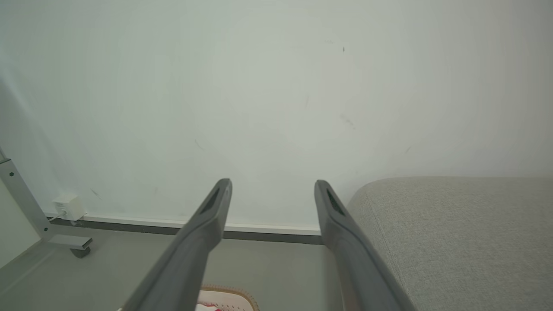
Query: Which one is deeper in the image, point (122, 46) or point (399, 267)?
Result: Point (122, 46).
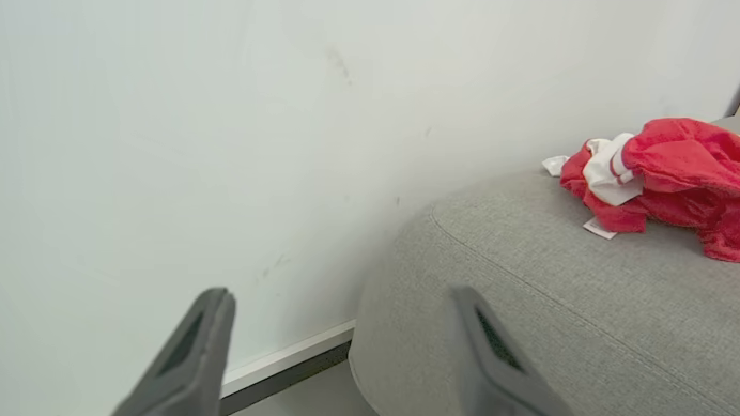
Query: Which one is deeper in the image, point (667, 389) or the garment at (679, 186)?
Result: The garment at (679, 186).
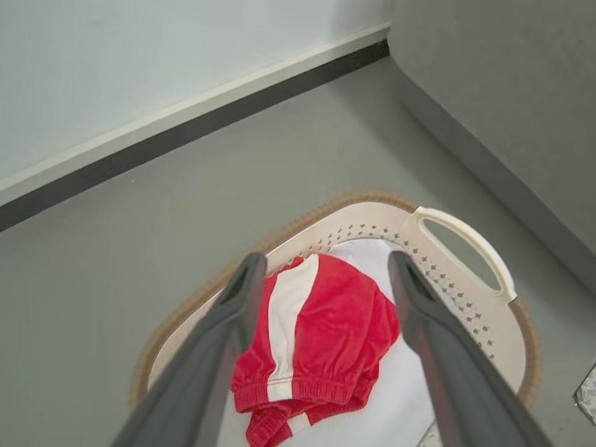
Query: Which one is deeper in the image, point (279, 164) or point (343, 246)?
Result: Point (279, 164).
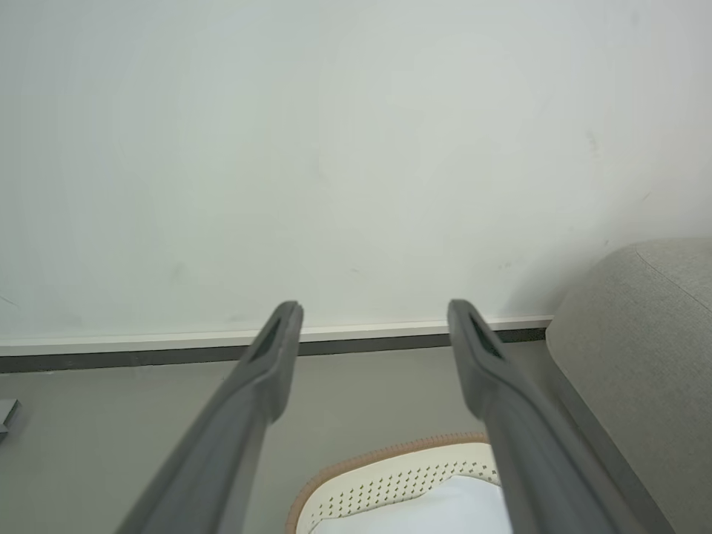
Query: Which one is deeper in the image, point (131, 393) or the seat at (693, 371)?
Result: Point (131, 393).
